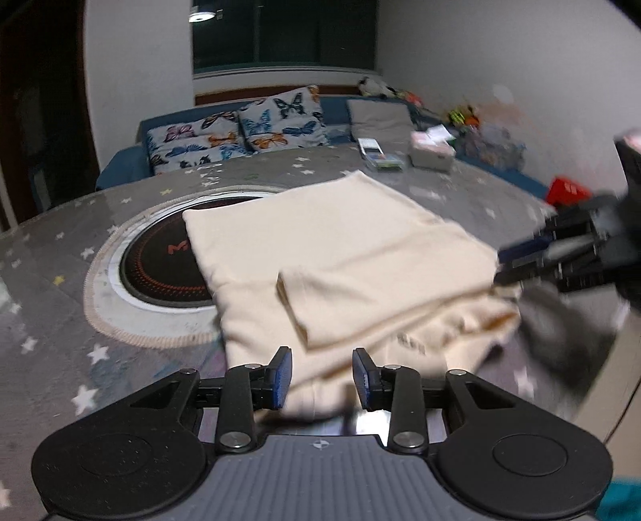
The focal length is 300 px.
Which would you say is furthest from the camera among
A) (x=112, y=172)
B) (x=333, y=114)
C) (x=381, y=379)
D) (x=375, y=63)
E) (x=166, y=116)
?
(x=375, y=63)

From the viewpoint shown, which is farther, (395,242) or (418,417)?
(395,242)

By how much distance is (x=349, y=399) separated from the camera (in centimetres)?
16.6

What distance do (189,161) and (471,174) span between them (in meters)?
1.53

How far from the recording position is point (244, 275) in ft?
0.85

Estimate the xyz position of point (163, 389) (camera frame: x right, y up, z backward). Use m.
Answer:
(-0.048, -0.032, -0.077)

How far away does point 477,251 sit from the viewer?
10.94 inches

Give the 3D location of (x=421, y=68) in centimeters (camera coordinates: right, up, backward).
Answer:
(94.4, 204.9, -220.6)

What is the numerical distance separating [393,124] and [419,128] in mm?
294

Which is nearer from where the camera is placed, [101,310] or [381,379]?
[381,379]

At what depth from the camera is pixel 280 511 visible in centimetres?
3.9

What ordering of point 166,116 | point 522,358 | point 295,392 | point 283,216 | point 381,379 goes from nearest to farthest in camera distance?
point 381,379, point 295,392, point 522,358, point 283,216, point 166,116

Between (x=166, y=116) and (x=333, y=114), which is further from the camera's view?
(x=333, y=114)

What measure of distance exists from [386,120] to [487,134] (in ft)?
2.72

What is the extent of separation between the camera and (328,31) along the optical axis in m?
2.26

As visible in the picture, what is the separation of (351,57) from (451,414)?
11.454ft

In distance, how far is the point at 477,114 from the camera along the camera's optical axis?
1.94 m

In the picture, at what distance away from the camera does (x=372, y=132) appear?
6.908 feet

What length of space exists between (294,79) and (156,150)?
145.4 cm

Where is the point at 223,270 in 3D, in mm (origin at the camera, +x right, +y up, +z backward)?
(-90, 11, -263)

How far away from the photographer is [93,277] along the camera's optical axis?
262 mm

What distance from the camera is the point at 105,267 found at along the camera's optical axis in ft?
0.91

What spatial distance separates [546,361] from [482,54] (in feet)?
8.53
